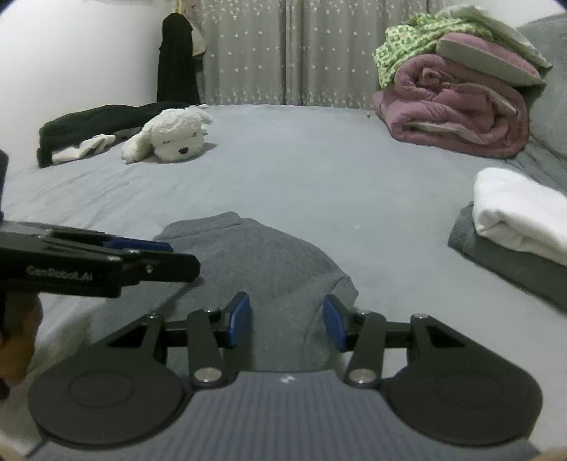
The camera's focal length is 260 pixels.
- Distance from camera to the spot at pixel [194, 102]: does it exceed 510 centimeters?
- no
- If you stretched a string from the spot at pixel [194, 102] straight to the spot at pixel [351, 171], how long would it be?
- 228.1 centimeters
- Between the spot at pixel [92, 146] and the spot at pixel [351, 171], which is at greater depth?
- the spot at pixel [92, 146]
